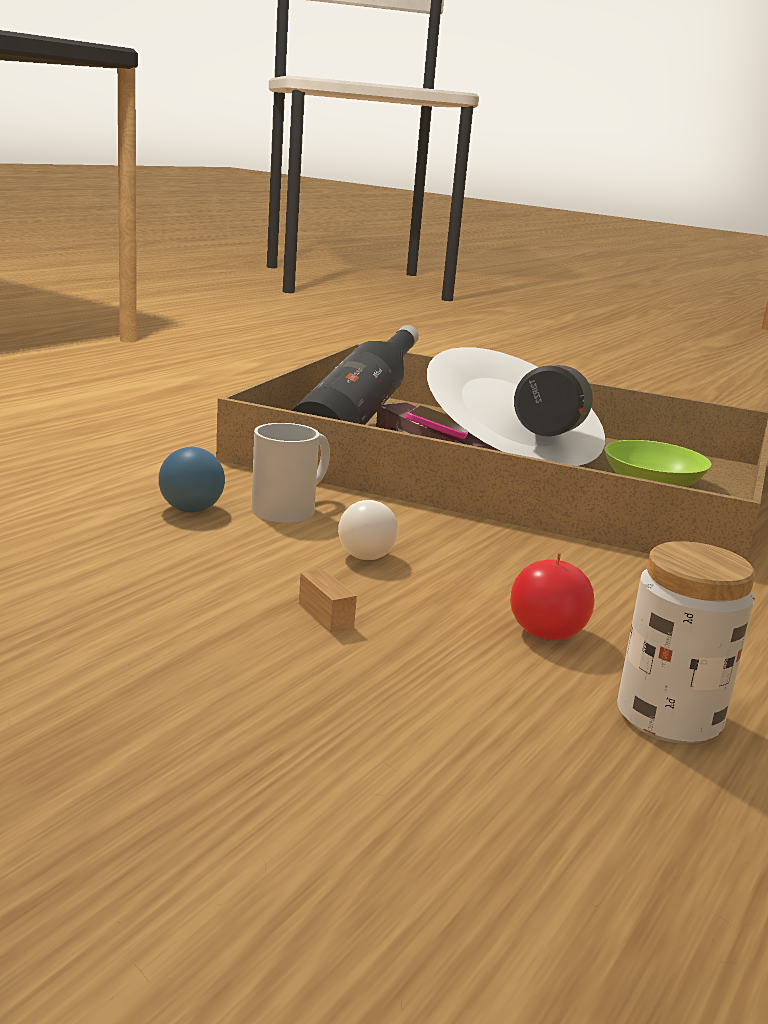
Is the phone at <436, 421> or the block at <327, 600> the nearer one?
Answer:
The block
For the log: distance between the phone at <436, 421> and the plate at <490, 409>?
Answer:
136 millimetres
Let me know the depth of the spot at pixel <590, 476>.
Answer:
1043 millimetres
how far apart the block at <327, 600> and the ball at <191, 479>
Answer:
254 millimetres
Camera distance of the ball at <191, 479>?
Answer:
1007 millimetres
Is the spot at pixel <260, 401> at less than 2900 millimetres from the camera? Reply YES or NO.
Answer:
YES
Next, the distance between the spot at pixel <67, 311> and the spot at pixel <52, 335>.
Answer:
219 millimetres
